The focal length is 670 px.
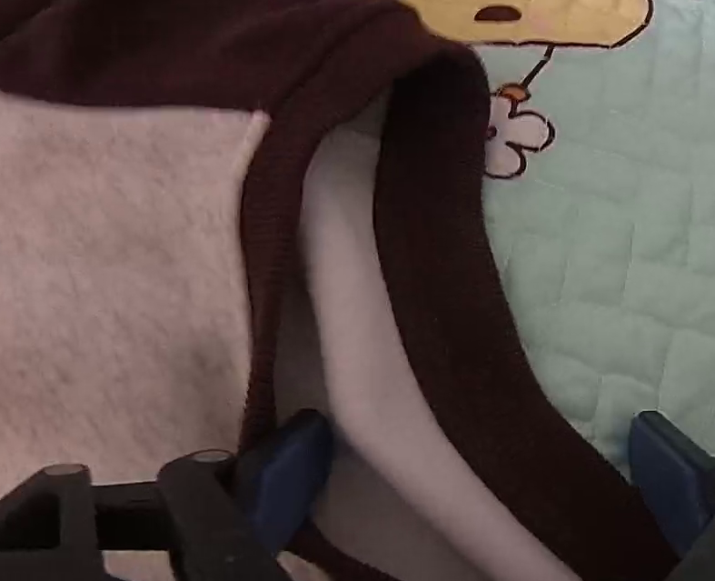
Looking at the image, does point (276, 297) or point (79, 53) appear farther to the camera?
point (79, 53)

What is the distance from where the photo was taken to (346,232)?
0.156m

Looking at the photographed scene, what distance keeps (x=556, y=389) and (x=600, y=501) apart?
0.038 metres

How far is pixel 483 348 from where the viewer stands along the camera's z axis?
0.487 feet

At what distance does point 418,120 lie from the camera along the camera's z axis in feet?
0.549

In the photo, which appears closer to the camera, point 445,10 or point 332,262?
point 332,262

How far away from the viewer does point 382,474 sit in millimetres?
129

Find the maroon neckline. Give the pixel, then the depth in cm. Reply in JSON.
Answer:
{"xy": [427, 235], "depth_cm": 16.0}

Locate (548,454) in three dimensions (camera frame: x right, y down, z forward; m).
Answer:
(0.037, 0.032, 0.128)

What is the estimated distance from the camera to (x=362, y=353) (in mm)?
145

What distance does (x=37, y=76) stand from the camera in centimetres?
18.6

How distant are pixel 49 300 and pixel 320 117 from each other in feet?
0.266

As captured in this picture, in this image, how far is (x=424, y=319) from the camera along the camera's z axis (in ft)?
0.499

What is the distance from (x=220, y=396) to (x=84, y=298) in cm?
4.3

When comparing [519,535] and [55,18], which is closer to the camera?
[519,535]

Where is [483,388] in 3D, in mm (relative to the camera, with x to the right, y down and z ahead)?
(26, 20, 139)

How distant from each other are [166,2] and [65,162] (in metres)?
0.055

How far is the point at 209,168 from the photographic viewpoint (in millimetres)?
160
